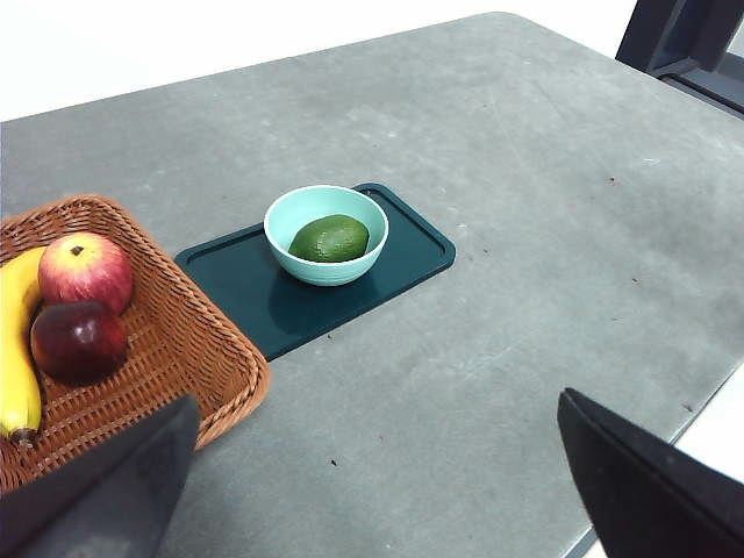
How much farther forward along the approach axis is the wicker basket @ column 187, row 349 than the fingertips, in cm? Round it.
28
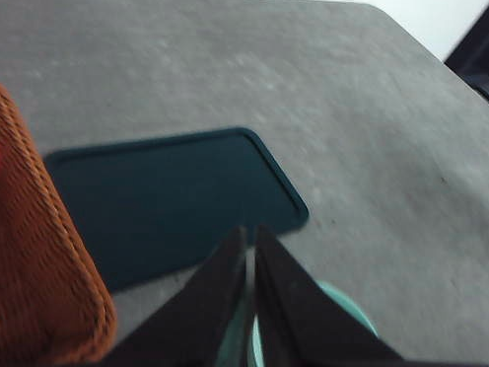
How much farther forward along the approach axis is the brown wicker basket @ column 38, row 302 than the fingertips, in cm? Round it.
17
